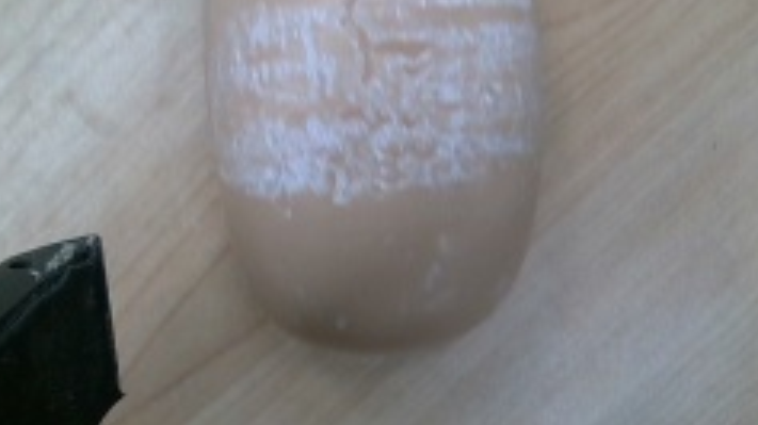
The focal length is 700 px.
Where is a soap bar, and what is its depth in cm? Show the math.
Position in the image: (382, 110)
Endpoints: (209, 107), (538, 107)
Size in pixels = 538 − 209 = 329 px
Real size ≈ 5.5 cm
Distance = focal length × real size ÷ size in pixels = 700 × 5.5 ÷ 329 = 11.7 cm
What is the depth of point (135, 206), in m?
0.138
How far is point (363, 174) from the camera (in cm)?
11.1
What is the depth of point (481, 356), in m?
0.148
